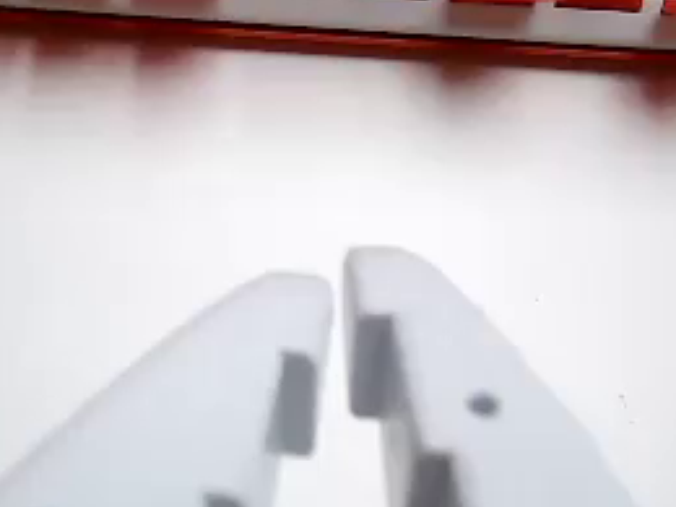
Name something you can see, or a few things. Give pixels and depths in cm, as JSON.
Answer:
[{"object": "red-and-white flip-card game board", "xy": [300, 11], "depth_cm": 27.1}]

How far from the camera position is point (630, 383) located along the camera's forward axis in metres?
0.248

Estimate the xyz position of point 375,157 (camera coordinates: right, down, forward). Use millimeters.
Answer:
(11, -29, 267)

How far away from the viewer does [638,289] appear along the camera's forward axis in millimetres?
259

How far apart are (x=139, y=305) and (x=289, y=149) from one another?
0.212 feet

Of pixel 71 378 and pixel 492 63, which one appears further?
pixel 492 63

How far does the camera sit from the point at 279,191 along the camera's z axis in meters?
0.259

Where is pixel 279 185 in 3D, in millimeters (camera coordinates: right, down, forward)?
(-17, -20, 259)

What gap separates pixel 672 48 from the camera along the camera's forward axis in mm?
283

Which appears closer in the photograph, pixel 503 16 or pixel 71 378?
pixel 71 378

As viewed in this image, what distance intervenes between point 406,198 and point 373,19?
5.8 centimetres

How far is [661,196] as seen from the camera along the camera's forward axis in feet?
0.893

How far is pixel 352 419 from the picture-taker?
9.21 inches

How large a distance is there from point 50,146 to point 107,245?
0.121ft

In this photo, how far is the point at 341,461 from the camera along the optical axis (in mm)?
229

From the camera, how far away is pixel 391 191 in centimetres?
26.3

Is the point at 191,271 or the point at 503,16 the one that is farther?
the point at 503,16

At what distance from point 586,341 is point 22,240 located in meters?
0.156
